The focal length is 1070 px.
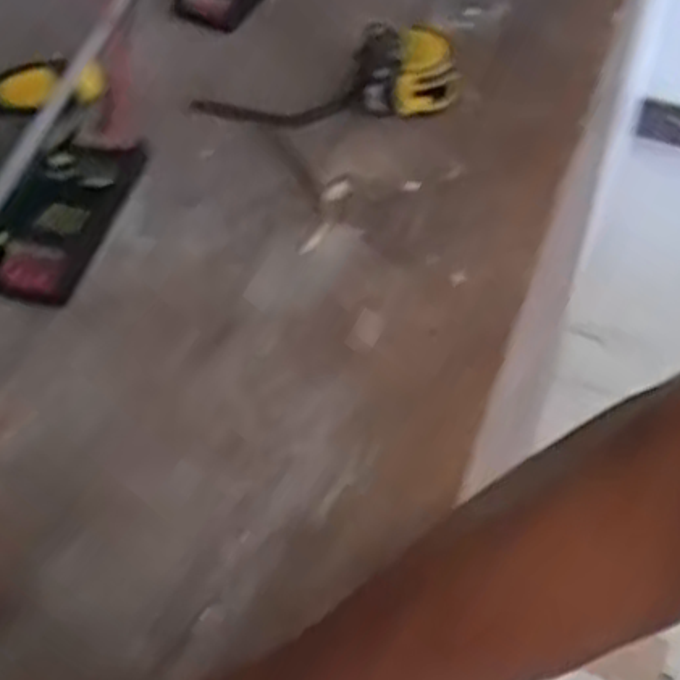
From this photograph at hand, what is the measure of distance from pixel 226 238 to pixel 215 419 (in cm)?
13.7

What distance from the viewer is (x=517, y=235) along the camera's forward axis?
0.696 metres

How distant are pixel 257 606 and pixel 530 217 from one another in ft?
1.076

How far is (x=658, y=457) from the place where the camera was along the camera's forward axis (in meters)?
0.353

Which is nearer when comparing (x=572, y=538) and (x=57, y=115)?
(x=572, y=538)

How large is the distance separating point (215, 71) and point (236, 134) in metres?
0.072

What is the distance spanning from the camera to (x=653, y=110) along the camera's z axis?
2082 millimetres

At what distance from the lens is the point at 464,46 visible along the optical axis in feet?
2.691

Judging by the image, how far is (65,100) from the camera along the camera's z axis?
0.764 metres

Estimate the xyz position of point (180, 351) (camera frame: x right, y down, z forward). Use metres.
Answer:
(-0.094, 0.007, 0.640)

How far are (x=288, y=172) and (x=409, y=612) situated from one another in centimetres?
41.1

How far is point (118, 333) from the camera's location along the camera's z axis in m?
0.647

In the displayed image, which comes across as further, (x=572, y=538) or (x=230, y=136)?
(x=230, y=136)

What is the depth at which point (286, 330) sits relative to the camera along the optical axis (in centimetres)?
64.4

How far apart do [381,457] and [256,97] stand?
32.2cm

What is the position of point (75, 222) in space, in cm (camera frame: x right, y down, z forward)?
(-16.1, -7.1, 67.5)

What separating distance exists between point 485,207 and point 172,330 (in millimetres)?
221

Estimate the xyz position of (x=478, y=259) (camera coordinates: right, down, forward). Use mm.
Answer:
(88, -51, 683)

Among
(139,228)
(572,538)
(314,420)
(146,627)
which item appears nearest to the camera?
(572,538)

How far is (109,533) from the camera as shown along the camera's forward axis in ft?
1.836

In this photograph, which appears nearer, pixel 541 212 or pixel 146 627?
pixel 146 627

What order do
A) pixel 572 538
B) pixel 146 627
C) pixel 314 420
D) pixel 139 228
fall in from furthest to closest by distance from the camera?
pixel 139 228 → pixel 314 420 → pixel 146 627 → pixel 572 538

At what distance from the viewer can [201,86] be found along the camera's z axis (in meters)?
0.799
